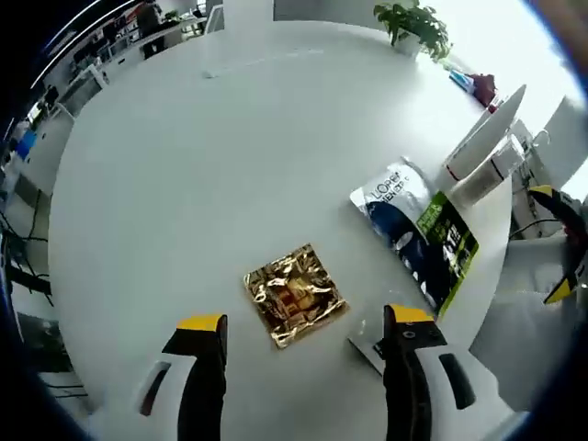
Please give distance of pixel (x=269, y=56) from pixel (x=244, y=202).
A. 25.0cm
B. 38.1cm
B

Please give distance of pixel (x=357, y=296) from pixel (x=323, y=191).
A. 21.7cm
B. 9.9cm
B

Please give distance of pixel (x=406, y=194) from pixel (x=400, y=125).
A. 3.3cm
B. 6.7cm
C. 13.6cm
C

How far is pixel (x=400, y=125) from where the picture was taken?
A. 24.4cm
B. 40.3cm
A

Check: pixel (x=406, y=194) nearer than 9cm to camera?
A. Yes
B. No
B

